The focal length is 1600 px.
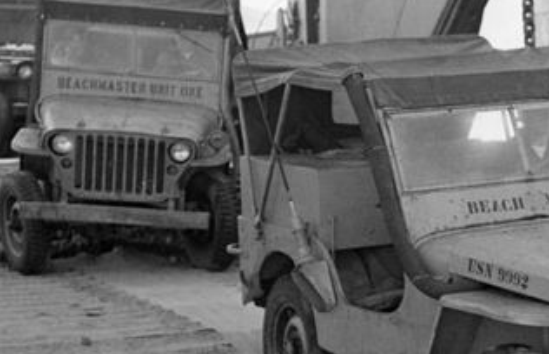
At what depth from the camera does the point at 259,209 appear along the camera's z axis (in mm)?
8228

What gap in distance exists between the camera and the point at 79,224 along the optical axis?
41.9ft

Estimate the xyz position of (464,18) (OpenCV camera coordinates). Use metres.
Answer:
(1.33, -1.11, 11.18)

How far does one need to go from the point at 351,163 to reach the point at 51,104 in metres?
6.01

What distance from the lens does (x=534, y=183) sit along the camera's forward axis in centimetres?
700

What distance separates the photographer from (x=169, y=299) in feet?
37.8

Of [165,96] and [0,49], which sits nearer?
[165,96]

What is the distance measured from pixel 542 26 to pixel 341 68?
528cm

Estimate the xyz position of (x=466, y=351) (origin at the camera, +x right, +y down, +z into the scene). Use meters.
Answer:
(0.80, 0.73, 6.66)

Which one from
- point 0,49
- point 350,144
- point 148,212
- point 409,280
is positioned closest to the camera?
point 409,280

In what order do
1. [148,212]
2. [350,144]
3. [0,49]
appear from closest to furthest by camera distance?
1. [350,144]
2. [148,212]
3. [0,49]

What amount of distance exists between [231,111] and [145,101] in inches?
30.2

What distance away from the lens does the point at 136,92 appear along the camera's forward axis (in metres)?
13.4

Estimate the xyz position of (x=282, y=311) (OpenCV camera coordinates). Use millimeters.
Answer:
(40, 688, 8159)

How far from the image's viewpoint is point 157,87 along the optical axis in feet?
44.1

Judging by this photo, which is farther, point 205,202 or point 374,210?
point 205,202

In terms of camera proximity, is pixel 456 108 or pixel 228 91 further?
pixel 228 91

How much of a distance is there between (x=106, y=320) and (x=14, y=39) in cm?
1766

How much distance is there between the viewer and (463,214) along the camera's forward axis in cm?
688

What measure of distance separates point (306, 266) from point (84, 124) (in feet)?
18.3

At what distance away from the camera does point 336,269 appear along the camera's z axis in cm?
753

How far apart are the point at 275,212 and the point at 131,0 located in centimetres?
581

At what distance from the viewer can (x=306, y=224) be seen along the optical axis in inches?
301
